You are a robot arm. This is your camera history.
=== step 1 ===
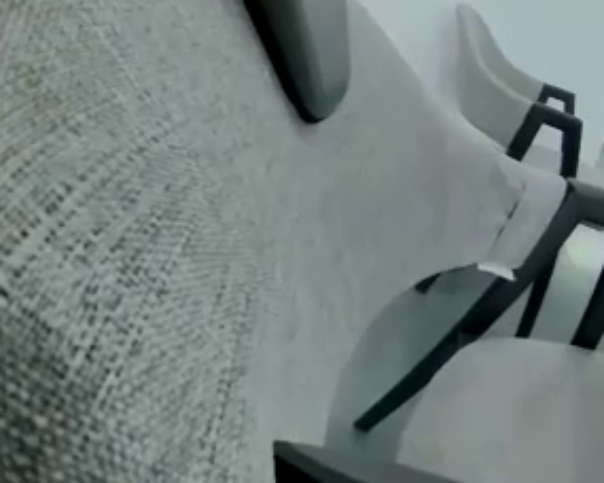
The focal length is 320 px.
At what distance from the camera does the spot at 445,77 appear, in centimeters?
Roughly 98.7 cm.
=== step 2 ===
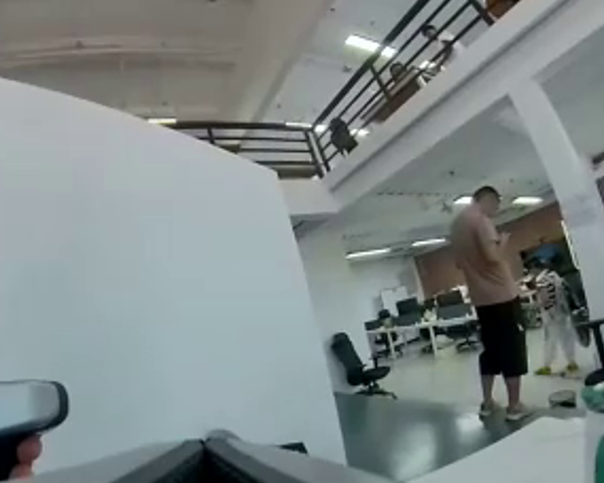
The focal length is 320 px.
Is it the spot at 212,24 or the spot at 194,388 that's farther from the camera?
The spot at 212,24 is deeper.
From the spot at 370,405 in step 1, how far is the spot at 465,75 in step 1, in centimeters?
Roughly 88.5 cm.
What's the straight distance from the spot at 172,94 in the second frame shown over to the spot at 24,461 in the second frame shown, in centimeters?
Straight line: 674.6 cm.
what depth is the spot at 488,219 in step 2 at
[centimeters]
It's roughly 233.6 cm from the lens.
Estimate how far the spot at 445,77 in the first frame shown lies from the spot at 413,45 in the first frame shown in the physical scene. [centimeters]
Just about 14.2 cm.
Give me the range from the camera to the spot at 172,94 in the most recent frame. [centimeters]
568.8 cm, roughly.
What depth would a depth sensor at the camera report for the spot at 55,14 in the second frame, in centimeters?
Close to 325.6 cm.
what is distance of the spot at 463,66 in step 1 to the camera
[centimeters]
Looks like 75.7 cm.
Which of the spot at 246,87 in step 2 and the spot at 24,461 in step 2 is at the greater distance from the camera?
The spot at 246,87 in step 2 is the farther one.
